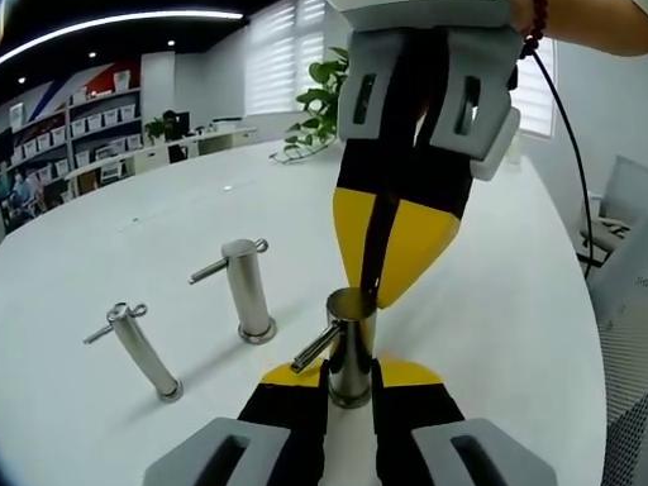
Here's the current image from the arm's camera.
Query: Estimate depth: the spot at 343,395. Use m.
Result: 0.114 m.
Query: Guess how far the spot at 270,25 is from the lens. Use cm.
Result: 293.0 cm.
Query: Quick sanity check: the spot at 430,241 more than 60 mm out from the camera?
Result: Yep.
